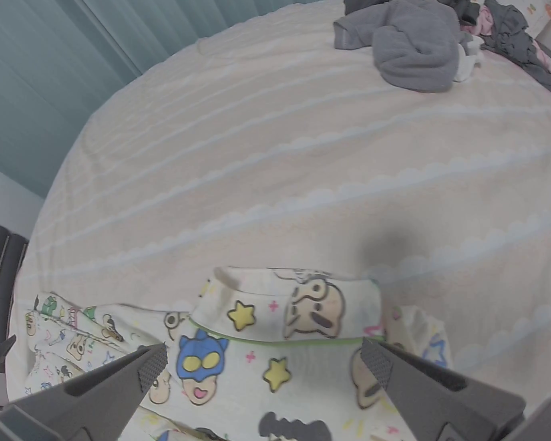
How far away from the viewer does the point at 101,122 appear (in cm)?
65.2

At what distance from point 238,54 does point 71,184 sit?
23.65 inches

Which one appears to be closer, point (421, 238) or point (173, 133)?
point (421, 238)

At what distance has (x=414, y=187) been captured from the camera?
168 mm

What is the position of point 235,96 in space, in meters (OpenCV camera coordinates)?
(-0.066, -0.217, 0.332)

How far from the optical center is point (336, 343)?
117mm

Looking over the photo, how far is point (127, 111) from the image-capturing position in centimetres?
54.5

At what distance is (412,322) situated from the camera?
108mm

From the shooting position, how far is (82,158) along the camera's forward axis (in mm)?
512

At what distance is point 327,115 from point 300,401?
283 mm

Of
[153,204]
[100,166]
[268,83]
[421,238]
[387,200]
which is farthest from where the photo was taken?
[100,166]

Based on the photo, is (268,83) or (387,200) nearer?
(387,200)

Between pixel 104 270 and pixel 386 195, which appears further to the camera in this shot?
pixel 104 270

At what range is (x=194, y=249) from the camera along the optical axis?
7.55 inches

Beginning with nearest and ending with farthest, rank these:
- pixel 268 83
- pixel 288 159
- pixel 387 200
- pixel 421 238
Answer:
pixel 421 238 < pixel 387 200 < pixel 288 159 < pixel 268 83

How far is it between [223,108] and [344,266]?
31.3 cm

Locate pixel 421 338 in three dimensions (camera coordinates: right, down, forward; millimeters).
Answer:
(96, 73, 106)

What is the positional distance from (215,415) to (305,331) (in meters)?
0.099

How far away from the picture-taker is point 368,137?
0.679 ft

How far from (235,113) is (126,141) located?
12.32 inches

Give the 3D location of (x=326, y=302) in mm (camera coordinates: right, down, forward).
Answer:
(35, 54, 130)

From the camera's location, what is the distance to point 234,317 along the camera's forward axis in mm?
149

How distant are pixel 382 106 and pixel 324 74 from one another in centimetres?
12.3
